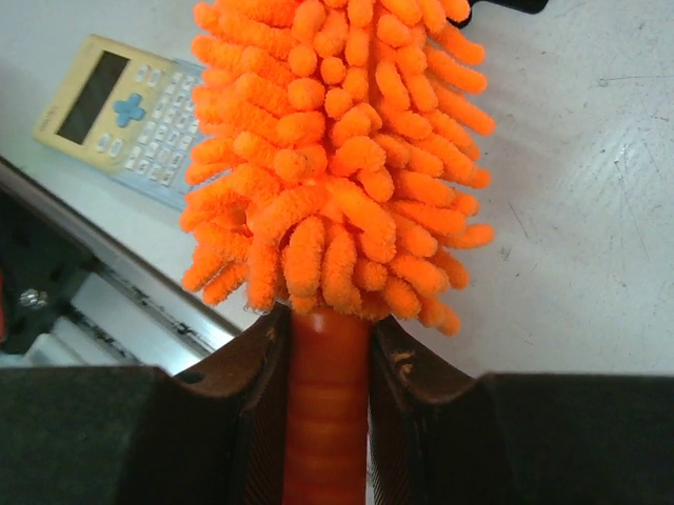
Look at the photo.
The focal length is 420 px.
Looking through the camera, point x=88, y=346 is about 229 mm away.
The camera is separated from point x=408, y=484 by 66 mm.
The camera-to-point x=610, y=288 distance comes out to 187 mm.
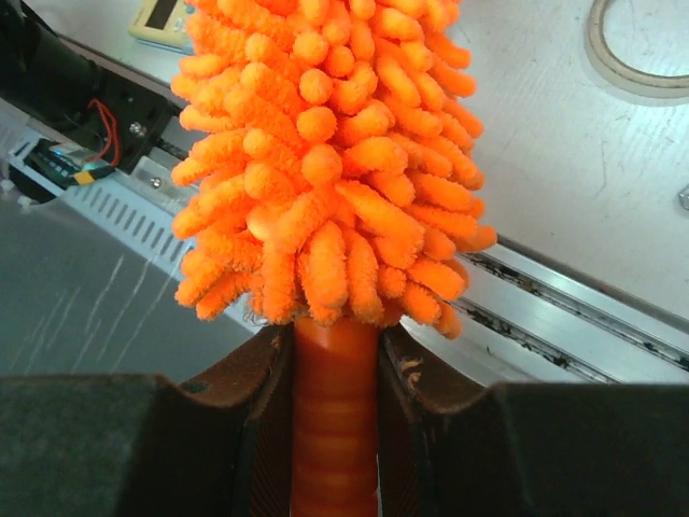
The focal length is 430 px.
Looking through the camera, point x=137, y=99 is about 355 mm away.
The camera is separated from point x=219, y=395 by 71 mm.
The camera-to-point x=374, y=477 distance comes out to 111 mm.
